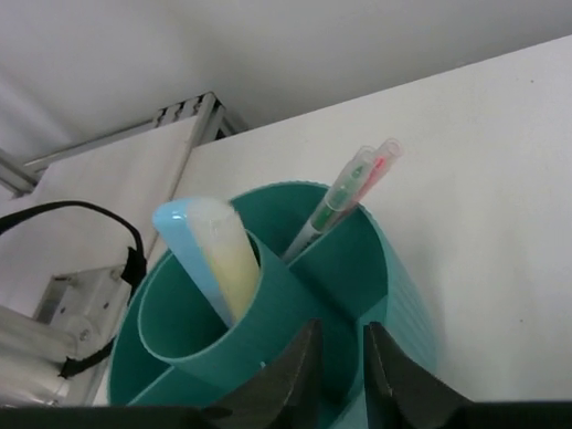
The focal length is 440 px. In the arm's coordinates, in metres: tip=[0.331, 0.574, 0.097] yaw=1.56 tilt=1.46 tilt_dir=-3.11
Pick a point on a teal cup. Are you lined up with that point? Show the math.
Teal cup: at (391, 297)
Going straight down, the gripper lands at: (423, 414)
Error right in the image ≈ 0.015 m (measured parallel to the ground, though from here the point appears left of the landing spot)
Error up in the image ≈ 0.017 m
Image right, in the arm's axes = (cos(yaw), sin(yaw)) = (cos(1.56), sin(1.56)) = (0.011, 1.000)
Image up, in the arm's axes = (-sin(yaw), cos(yaw)) = (-1.000, 0.011)
Move = error right × image right + error up × image up = 0.015 × (0.011, 1.000) + 0.017 × (-1.000, 0.011) = (-0.017, 0.015) m
Target = tip + move = (0.331, 0.574) + (-0.017, 0.015) = (0.314, 0.589) m
Length of the move = √((-0.017)² + 0.015²) = 0.023 m
Lined up (within 0.02 m)? 0.023 ≥ 0.02, so no
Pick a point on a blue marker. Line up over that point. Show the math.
Blue marker: at (179, 226)
Going straight down, the gripper lands at: (423, 414)
Error right in the image ≈ -0.054 m
Error up in the image ≈ 0.042 m
Image right, in the arm's axes = (cos(yaw), sin(yaw)) = (cos(1.56), sin(1.56)) = (0.011, 1.000)
Image up, in the arm's axes = (-sin(yaw), cos(yaw)) = (-1.000, 0.011)
Move = error right × image right + error up × image up = -0.054 × (0.011, 1.000) + 0.042 × (-1.000, 0.011) = (-0.043, -0.054) m
Target = tip + move = (0.331, 0.574) + (-0.043, -0.054) = (0.288, 0.520) m
Length of the move = √((-0.043)² + (-0.054)²) = 0.069 m
Already lined up (within 0.02 m)? 0.069 ≥ 0.02, so no
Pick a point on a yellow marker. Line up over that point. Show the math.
Yellow marker: at (234, 263)
Going straight down, the gripper lands at: (423, 414)
Error right in the image ≈ -0.042 m
Error up in the image ≈ 0.035 m
Image right, in the arm's axes = (cos(yaw), sin(yaw)) = (cos(1.56), sin(1.56)) = (0.011, 1.000)
Image up, in the arm's axes = (-sin(yaw), cos(yaw)) = (-1.000, 0.011)
Move = error right × image right + error up × image up = -0.042 × (0.011, 1.000) + 0.035 × (-1.000, 0.011) = (-0.035, -0.042) m
Target = tip + move = (0.331, 0.574) + (-0.035, -0.042) = (0.296, 0.532) m
Length of the move = √((-0.035)² + (-0.042)²) = 0.055 m
Already lined up (within 0.02 m)? 0.055 ≥ 0.02, so no
